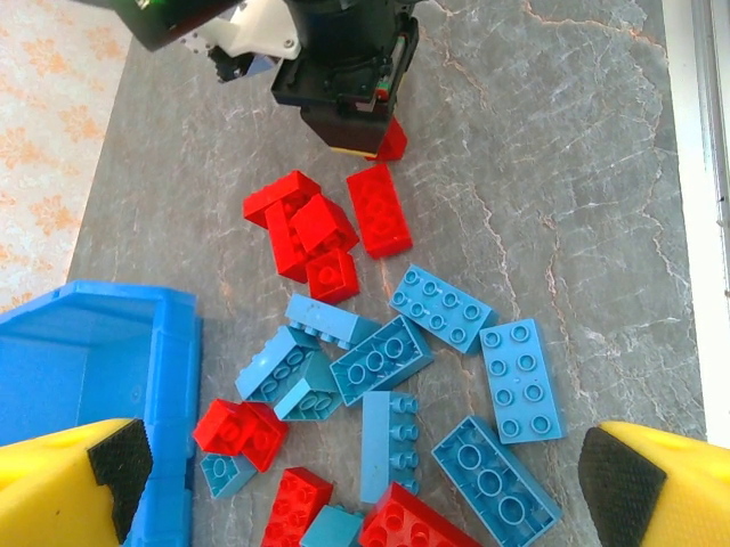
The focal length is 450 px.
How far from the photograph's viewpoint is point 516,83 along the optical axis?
31.4cm

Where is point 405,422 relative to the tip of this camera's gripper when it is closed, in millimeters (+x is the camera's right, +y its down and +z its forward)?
(27, 57, 185)

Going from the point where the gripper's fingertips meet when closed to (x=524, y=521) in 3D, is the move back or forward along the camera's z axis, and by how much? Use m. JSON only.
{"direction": "forward", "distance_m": 0.130}

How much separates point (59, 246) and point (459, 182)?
0.58m

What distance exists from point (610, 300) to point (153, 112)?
0.61 meters

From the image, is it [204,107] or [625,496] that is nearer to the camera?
[625,496]

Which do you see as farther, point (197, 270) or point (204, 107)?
point (204, 107)

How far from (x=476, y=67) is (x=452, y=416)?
25.3cm

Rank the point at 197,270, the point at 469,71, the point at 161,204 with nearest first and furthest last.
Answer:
1. the point at 469,71
2. the point at 197,270
3. the point at 161,204

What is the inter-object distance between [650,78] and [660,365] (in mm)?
170

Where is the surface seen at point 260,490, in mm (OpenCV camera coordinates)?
(-76, 165, 342)

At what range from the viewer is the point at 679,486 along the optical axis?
66 millimetres

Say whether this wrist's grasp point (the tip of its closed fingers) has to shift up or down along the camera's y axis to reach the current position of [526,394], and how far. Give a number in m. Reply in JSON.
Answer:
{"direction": "down", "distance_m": 0.029}

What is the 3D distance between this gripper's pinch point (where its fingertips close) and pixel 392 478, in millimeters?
187

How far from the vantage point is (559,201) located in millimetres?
276

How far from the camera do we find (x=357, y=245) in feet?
1.16

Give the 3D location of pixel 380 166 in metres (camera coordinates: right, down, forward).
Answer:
(0.015, -0.079, 0.328)

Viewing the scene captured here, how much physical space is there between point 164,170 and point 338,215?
313 millimetres

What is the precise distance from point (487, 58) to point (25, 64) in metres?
0.63

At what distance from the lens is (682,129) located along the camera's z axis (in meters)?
0.25

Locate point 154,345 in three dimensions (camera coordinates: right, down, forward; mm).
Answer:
(-169, 59, 368)

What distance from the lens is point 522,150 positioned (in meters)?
0.30

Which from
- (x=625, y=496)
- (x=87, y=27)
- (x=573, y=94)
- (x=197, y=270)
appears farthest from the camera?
(x=87, y=27)

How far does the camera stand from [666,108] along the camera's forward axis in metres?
0.26

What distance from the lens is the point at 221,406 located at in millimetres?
315

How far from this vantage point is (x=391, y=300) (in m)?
0.30

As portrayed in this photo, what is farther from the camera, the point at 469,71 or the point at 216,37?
the point at 469,71
